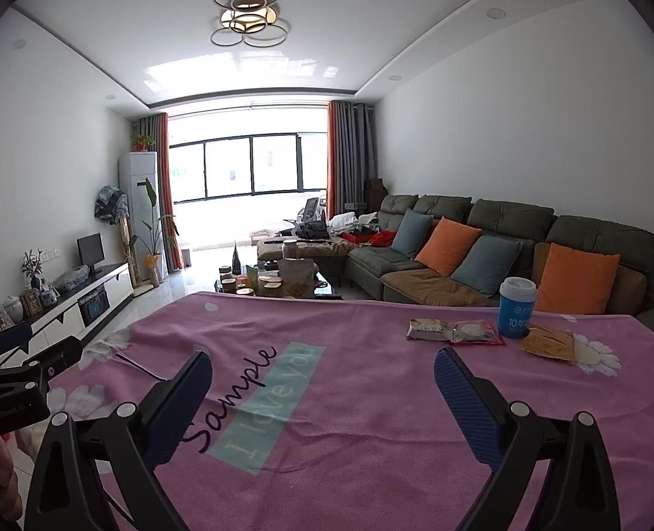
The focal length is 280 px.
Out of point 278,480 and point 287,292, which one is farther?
point 287,292

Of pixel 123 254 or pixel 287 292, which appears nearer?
pixel 287 292

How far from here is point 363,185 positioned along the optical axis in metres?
3.820

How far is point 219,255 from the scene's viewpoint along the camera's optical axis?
168.31 inches

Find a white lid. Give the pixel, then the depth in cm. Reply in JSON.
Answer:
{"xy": [518, 288], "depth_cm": 30.5}

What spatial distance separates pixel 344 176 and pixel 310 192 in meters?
1.557

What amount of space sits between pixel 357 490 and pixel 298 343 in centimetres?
21.5

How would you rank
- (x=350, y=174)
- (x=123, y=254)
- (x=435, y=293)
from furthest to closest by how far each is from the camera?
(x=350, y=174) > (x=123, y=254) > (x=435, y=293)

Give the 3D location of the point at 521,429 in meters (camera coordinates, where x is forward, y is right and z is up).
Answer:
(0.052, 0.055, -0.045)

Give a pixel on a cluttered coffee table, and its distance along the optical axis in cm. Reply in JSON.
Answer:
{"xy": [275, 280], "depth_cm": 117.5}

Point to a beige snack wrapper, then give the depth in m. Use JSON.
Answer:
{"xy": [429, 330], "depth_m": 0.335}

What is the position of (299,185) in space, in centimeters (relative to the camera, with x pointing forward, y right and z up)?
(513.2, -52.8, 154.7)

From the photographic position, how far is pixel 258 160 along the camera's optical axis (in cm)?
483.7

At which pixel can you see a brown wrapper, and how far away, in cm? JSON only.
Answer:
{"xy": [548, 344], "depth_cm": 26.3}

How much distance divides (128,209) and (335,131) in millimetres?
2923

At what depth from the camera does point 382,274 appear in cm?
184.9

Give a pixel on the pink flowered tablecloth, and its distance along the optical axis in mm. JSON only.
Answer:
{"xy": [364, 415], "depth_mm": 215}

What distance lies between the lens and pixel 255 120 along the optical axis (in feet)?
13.229

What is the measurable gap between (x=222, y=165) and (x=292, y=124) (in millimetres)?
1506

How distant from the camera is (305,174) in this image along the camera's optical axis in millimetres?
5101

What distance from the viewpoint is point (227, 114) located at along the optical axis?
3.533 m

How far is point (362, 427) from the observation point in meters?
0.200
